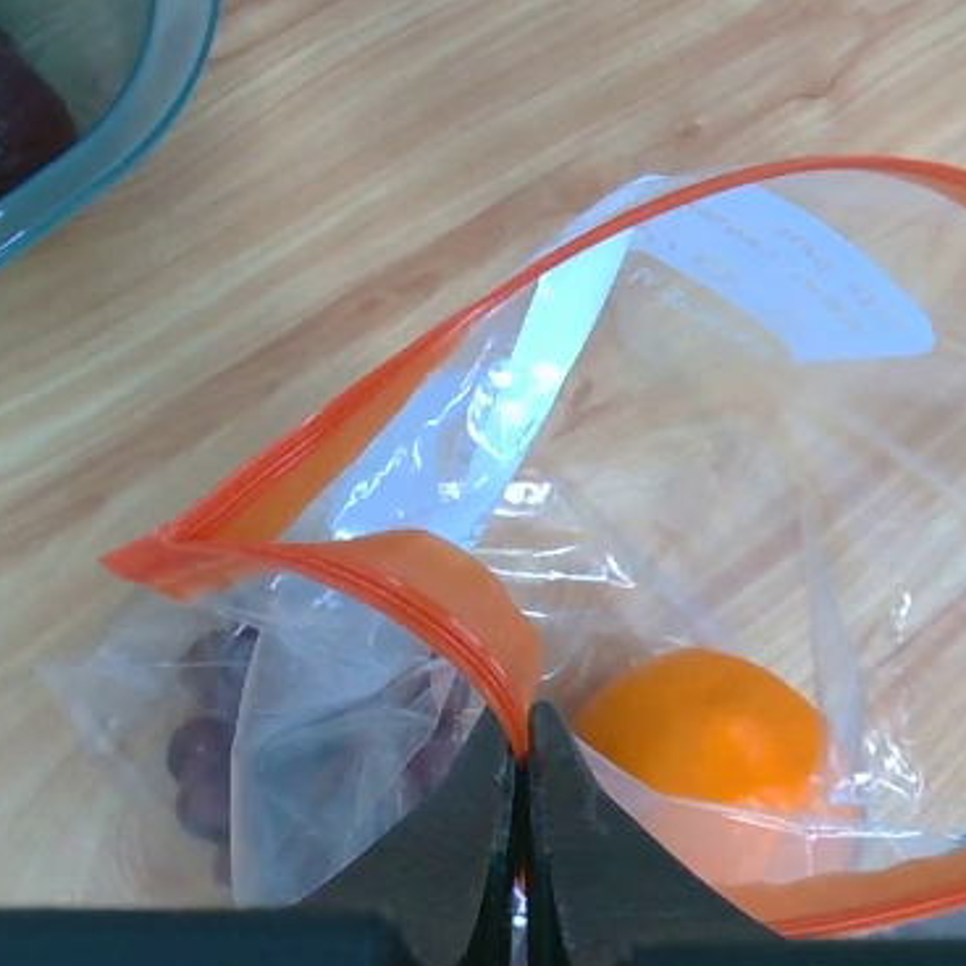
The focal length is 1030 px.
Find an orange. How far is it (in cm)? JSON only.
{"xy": [702, 725], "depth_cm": 28.7}
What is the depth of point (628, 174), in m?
0.349
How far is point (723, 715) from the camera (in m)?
0.289
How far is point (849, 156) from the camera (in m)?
0.377
